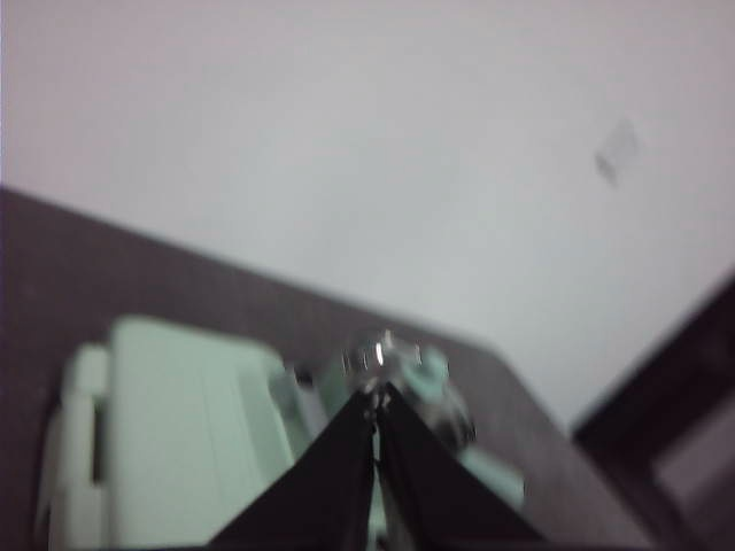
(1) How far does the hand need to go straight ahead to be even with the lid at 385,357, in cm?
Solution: I'd say 38.5 centimeters.
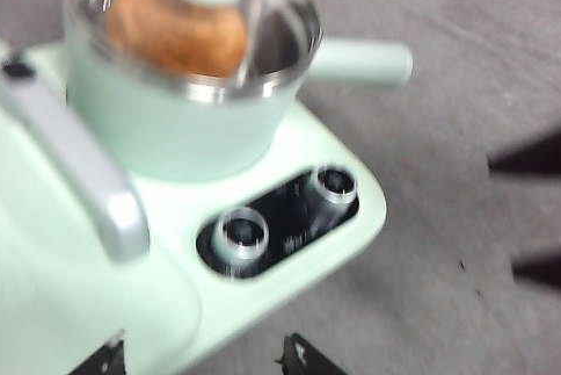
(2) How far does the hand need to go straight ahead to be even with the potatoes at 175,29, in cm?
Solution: I'd say 24.5 centimeters.
